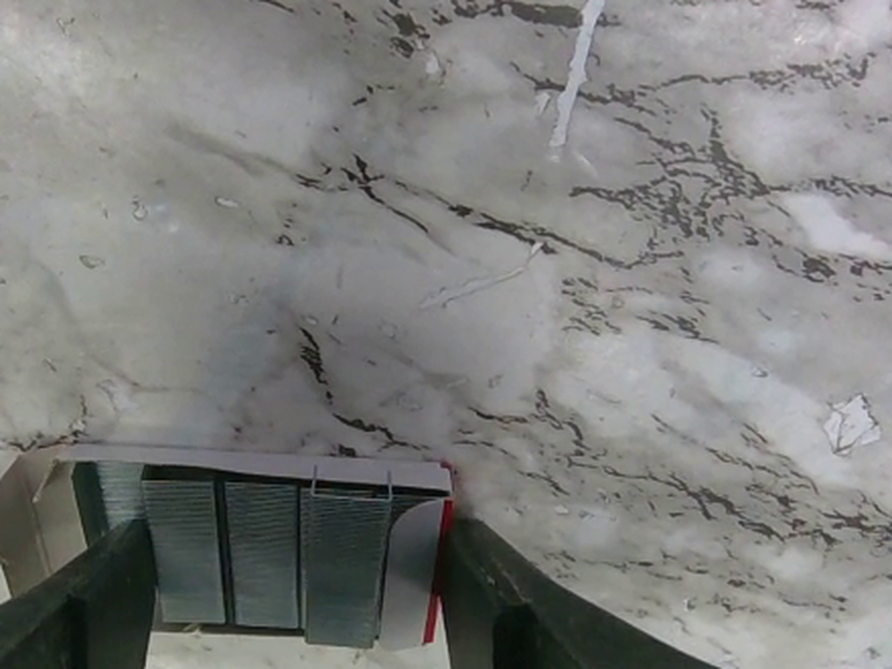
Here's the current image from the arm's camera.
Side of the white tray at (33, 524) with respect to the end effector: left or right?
left
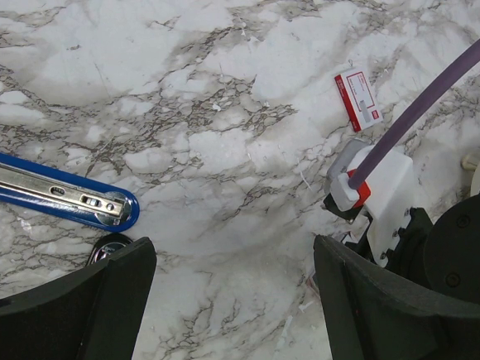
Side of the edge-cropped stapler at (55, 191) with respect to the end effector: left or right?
left
